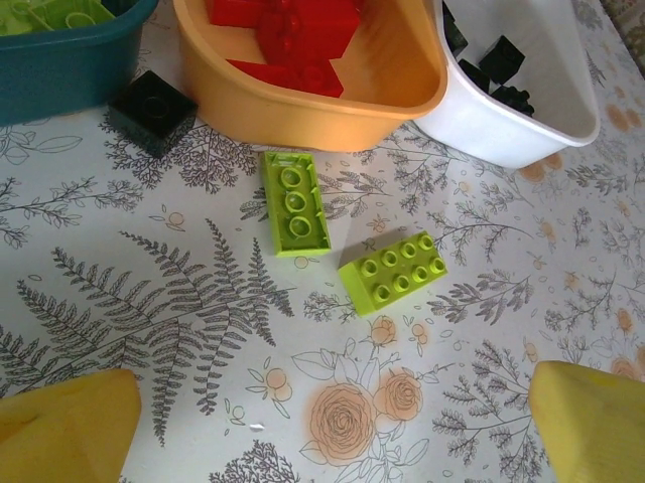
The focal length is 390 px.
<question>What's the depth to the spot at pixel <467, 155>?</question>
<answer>332mm</answer>
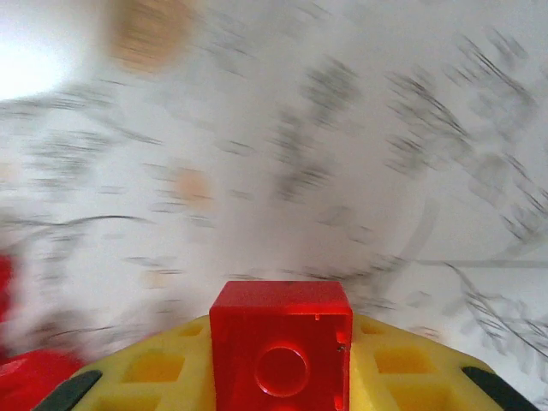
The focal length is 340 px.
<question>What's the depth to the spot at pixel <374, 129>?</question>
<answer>116mm</answer>
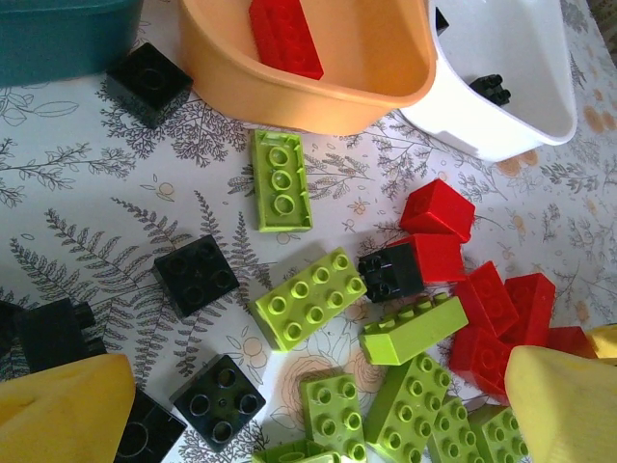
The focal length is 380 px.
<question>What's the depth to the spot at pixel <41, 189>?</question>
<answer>182mm</answer>
